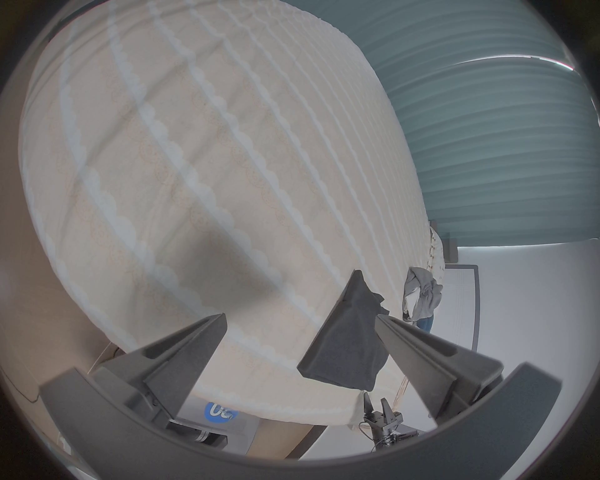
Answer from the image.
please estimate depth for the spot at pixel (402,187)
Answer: The depth is 590 millimetres.
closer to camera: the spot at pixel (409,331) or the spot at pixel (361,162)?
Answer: The spot at pixel (409,331), it seems.
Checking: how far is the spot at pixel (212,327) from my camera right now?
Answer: Its depth is about 72 millimetres.
